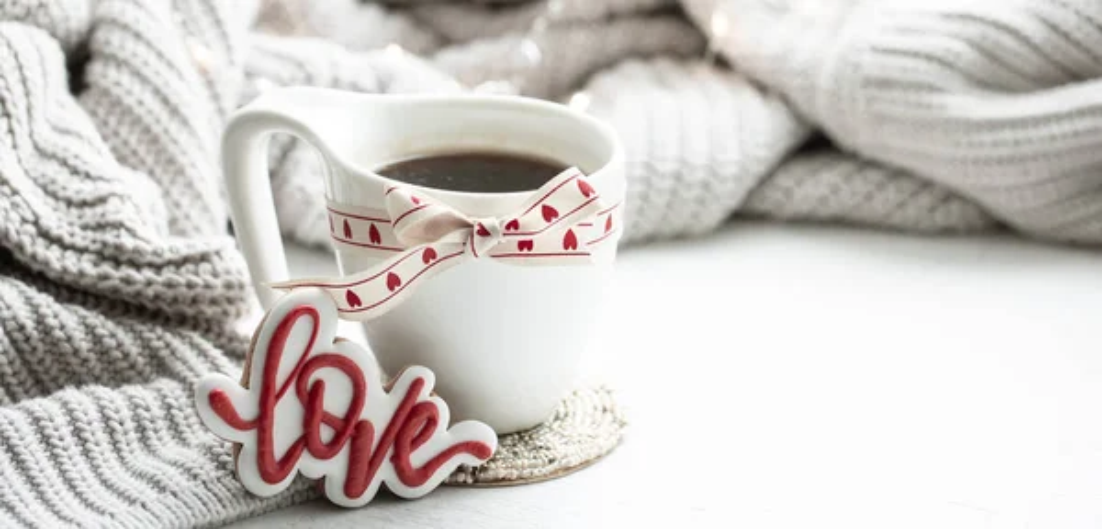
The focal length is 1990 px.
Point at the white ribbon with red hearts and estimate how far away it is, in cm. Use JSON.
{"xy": [460, 241], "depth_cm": 56.7}
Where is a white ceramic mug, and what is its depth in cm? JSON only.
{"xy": [465, 303], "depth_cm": 58.1}
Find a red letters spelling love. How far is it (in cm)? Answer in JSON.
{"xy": [335, 414], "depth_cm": 57.9}
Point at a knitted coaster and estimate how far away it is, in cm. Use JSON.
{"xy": [551, 443], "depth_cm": 61.7}
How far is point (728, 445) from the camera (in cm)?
62.8
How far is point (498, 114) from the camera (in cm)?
62.8
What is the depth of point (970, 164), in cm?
76.8
